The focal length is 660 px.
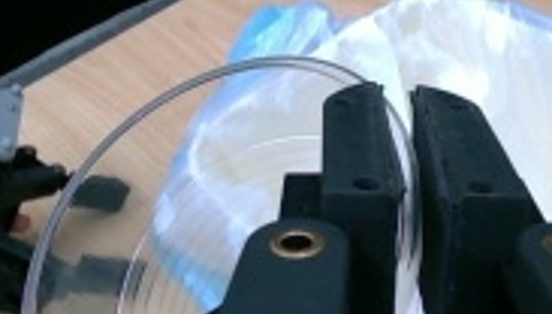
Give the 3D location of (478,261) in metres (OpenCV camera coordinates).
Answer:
(0.024, 0.012, 0.077)

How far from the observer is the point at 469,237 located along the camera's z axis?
76 millimetres

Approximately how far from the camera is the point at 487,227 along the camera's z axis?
2.98 inches

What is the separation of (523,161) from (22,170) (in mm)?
298

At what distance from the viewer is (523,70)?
28.8 cm

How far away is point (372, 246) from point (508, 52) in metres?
0.237

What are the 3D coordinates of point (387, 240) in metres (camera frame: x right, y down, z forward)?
(0.013, 0.010, 0.078)

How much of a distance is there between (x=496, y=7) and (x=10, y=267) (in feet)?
0.908

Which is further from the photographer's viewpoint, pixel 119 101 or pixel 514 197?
pixel 119 101

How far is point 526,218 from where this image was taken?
0.246 feet

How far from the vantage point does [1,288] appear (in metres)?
0.360

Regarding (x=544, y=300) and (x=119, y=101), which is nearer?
(x=544, y=300)

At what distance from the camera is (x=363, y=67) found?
309 millimetres

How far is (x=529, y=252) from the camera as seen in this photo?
2.73 inches

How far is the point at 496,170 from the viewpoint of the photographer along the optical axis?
0.080 metres
